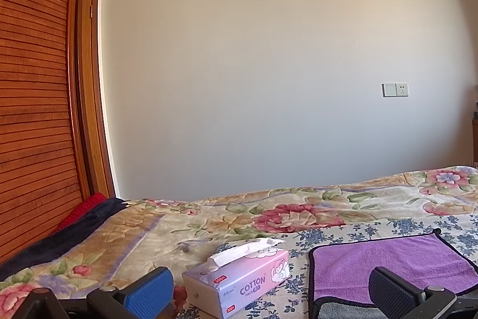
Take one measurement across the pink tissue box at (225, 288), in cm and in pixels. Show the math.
Real span ≈ 17.7 cm
Endpoints: (187, 298), (290, 272)
Span in pixels = √((290 − 187)² + (298 − 272)²) = 106 px
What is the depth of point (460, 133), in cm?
177.9
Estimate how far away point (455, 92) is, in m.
1.712
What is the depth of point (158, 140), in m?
1.897
